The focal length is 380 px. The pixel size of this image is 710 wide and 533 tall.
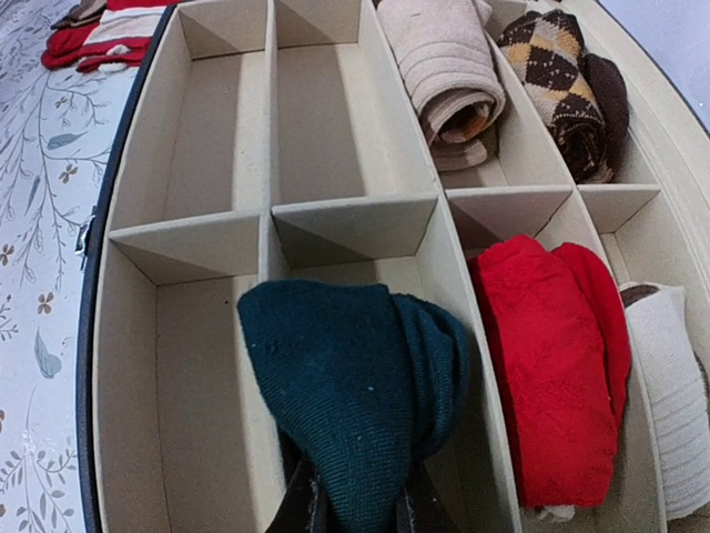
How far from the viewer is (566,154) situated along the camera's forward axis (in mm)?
147

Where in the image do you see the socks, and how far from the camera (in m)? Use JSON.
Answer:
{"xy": [355, 379], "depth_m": 0.076}

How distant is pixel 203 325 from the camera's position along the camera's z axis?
0.464 feet

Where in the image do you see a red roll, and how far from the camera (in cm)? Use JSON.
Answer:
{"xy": [549, 355], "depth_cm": 9.5}

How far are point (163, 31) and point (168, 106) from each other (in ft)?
0.153

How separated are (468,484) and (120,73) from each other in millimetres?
321

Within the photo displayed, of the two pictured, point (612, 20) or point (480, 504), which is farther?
point (612, 20)

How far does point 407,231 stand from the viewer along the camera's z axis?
0.447 ft

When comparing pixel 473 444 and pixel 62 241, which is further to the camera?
pixel 62 241

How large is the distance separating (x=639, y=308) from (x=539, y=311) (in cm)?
5.1

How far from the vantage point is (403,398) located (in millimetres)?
80

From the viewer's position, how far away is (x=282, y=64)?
0.204 metres

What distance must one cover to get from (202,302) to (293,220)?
0.057 meters

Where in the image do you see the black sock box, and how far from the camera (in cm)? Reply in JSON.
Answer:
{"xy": [267, 167], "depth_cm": 12.2}

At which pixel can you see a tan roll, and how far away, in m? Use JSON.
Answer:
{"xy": [444, 67], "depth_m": 0.138}

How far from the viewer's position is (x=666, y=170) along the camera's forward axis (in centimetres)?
13.8

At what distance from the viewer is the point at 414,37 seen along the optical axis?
5.93 inches

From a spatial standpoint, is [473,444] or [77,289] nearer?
[473,444]

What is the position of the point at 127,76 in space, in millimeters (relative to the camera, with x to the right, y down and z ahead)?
(-166, -136, 215)

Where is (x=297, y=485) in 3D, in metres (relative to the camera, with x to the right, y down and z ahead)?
(-0.011, 0.043, 0.064)

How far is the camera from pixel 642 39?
0.509ft

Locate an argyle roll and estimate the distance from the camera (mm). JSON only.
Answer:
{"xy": [560, 78], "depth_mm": 144}

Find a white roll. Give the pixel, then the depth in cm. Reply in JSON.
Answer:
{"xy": [677, 389], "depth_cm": 9.6}
